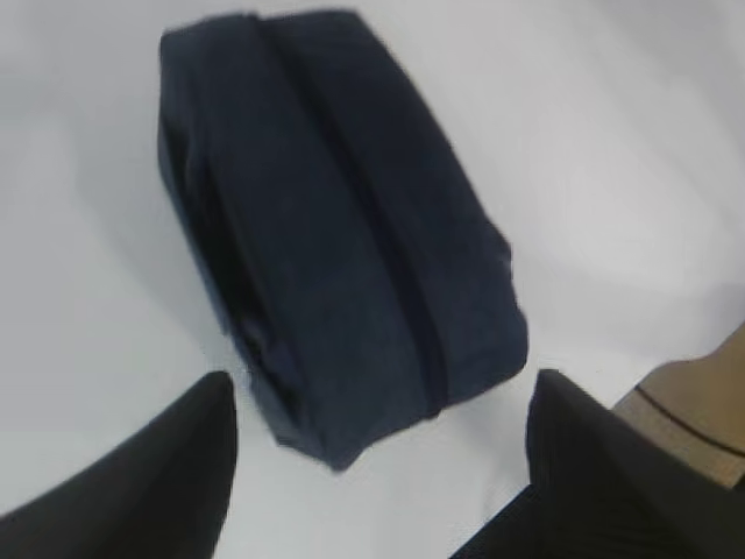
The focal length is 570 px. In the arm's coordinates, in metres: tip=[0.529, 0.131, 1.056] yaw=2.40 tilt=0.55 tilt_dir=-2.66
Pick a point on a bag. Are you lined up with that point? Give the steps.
Bag: at (414, 342)
Going straight down, the gripper lands at: (319, 379)
Offset right in the picture: about 0.040 m
Offset up in the picture: about 0.015 m
Picture right, in the arm's axes = (cos(yaw), sin(yaw)) = (cos(2.40), sin(2.40)) = (-0.737, 0.675)
Picture up, in the arm's axes = (-sin(yaw), cos(yaw)) = (-0.675, -0.737)
Move = offset right * picture right + offset up * picture up = 0.040 * (-0.737, 0.675) + 0.015 * (-0.675, -0.737) = (-0.040, 0.016) m
Target = tip + move = (0.529, 0.131) + (-0.040, 0.016) = (0.489, 0.147) m
Distance to move = sqrt((-0.040)^2 + 0.016^2) = 0.043 m
Lined up (within 0.02 m)? 0.043 >= 0.02, so no
